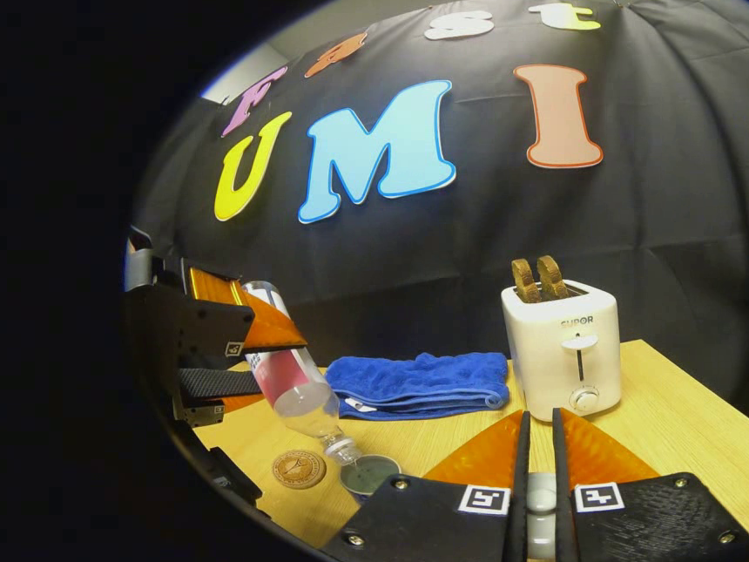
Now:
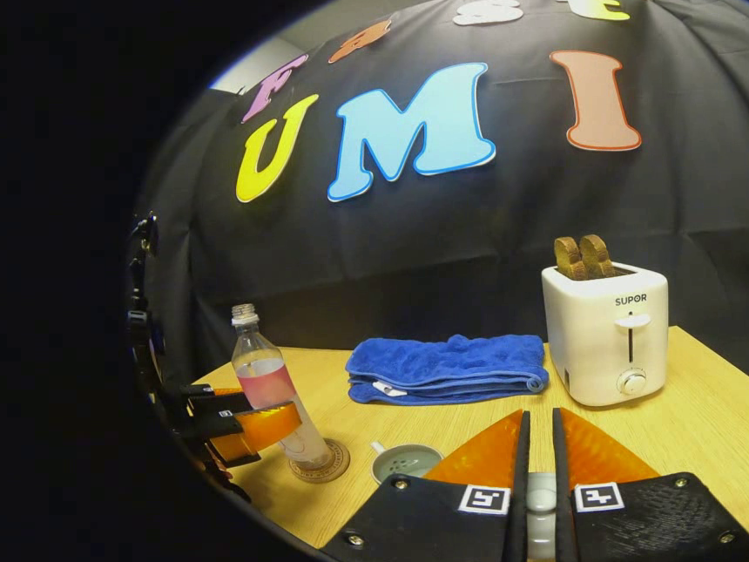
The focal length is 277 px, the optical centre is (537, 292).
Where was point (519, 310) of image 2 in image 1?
[482, 329]
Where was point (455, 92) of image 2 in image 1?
[418, 112]
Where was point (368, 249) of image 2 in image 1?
[338, 270]
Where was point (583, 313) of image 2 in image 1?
[533, 335]
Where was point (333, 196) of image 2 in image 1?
[303, 218]
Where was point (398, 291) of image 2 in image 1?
[367, 311]
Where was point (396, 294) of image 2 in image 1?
[366, 314]
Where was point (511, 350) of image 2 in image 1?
[475, 368]
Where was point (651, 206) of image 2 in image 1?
[611, 221]
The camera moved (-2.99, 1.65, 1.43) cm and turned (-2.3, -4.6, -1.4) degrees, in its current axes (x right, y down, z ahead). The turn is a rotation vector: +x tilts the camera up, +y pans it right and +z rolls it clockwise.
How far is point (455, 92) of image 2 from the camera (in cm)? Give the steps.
Match in image 1: (418, 112)
Lens distortion: too large to triangulate
Depth by eye ≈ 39.3 cm
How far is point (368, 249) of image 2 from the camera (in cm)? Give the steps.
Match in image 1: (338, 270)
Lens distortion: too large to triangulate
Depth by eye ≈ 45.1 cm
